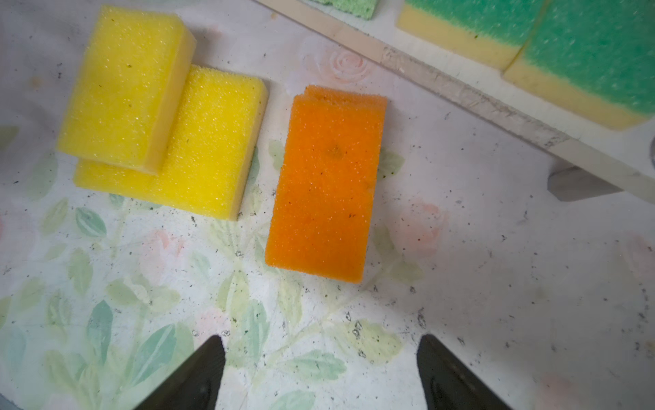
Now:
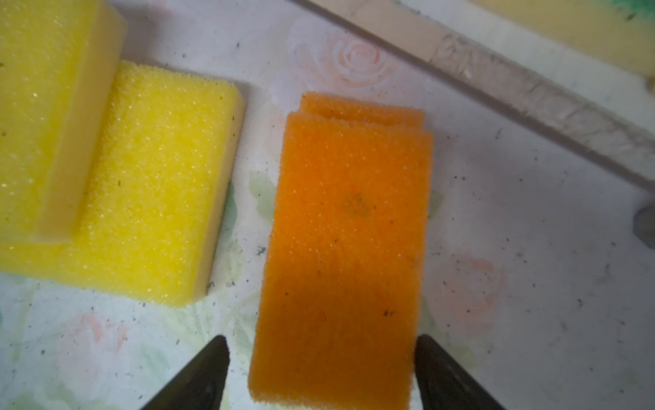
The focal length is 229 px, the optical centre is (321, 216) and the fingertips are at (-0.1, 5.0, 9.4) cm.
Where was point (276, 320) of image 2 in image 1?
[282, 219]
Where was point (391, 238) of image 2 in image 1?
[355, 171]
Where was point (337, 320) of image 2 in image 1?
[320, 220]
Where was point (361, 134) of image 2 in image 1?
[339, 108]
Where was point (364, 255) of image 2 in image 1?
[338, 181]
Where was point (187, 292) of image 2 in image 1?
[226, 210]
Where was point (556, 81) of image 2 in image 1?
[446, 72]
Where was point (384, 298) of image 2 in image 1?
[349, 207]
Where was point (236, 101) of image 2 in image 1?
[262, 91]
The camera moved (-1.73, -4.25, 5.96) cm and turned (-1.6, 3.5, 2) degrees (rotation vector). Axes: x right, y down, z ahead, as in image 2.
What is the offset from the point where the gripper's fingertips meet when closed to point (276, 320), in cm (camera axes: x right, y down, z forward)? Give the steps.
Match in image 1: (282, 219)
Lens distortion: small
Corrected for the turn = (282, 219) rotated by (1.6, -3.5, -2) degrees = (267, 214)
Shift in y = 214 - 320 = -106 px
Pixels from centre = 214 - 216 = -2 px
Depth = (focal length * move down - pixels from centre * move ahead) / shift = (229 * (-4.25) - (-2) * 5.96) / (-106) = (-973.25 - (-11.92)) / (-106) = -961.33 / (-106) = 9.1 cm
Right of the camera: about -1.8 cm
Down from the camera: about 3.8 cm
Offset = (right, down, depth) - fingertips = (-1.8, 3.8, 9.1) - (-0.1, 5.0, 9.4) = (-1.7, -1.2, -0.3) cm
Would closing now pinch that exact spot? maybe
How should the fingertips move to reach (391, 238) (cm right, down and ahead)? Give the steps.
Match in image 1: (355, 171)
Lens distortion: small, but non-square pixels can throw off triangulation
Estimated depth: about 9.8 cm
Right of the camera = (x - centre x) * depth / focal length = (391 - 321) * 9.8 / 229 = 3.0 cm
Down from the camera = (y - centre y) * depth / focal length = (238 - 216) * 9.8 / 229 = 0.9 cm
Offset = (right, down, depth) - fingertips = (3.0, 0.9, 9.8) - (-0.1, 5.0, 9.4) = (3.1, -4.1, 0.4) cm
Would closing now pinch that exact spot? no
